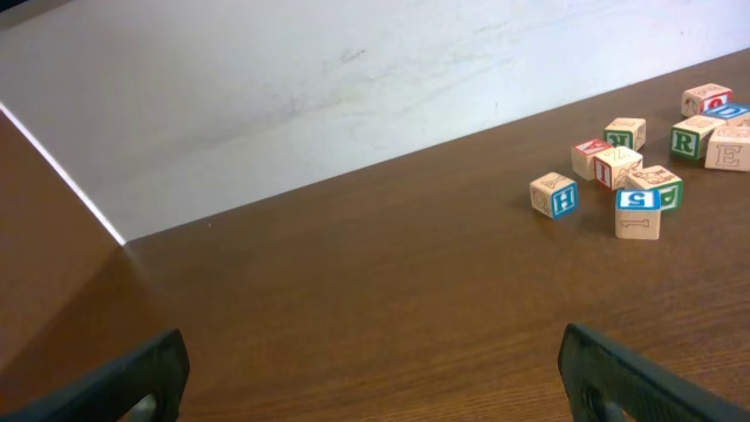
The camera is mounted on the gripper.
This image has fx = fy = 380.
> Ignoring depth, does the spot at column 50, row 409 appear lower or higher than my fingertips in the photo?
lower
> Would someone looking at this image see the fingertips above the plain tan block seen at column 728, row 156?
no
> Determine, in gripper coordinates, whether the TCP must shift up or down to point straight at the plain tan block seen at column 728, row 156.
down
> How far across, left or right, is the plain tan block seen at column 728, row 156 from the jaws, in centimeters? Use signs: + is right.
31.8
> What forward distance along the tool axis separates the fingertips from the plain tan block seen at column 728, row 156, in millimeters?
257
